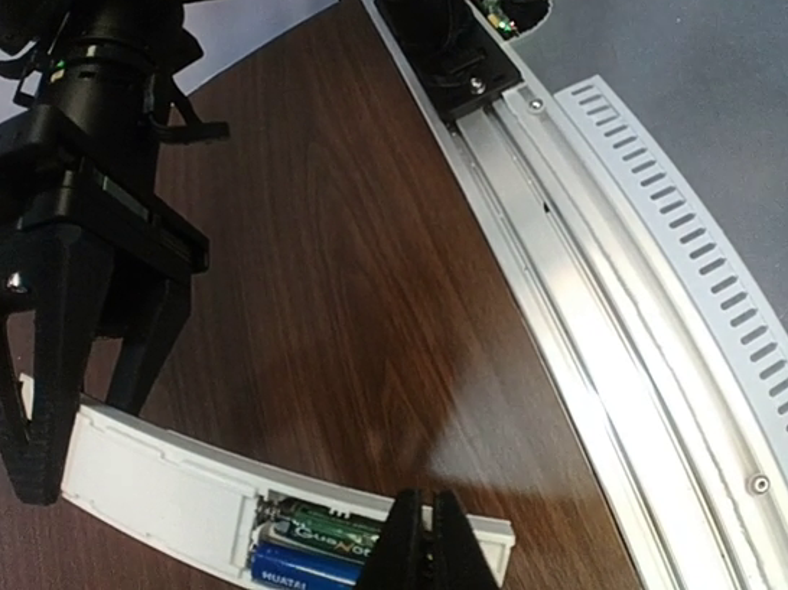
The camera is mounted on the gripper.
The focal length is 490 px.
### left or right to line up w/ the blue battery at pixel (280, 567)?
Left for the blue battery at pixel (280, 567).

